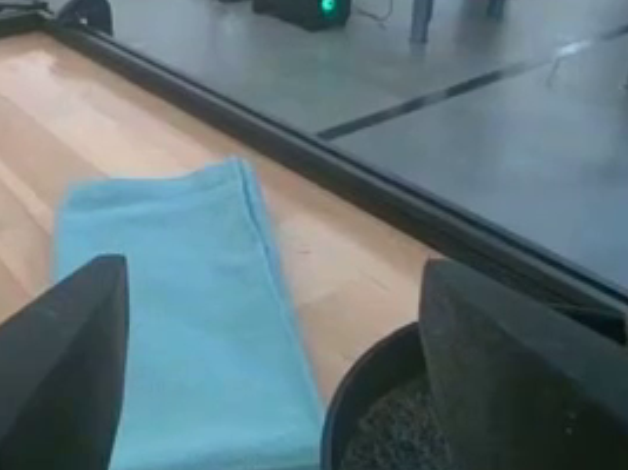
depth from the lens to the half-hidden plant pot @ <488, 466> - 9cm
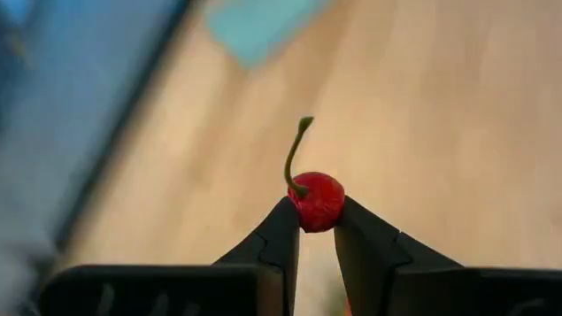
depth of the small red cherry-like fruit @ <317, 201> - 9cm
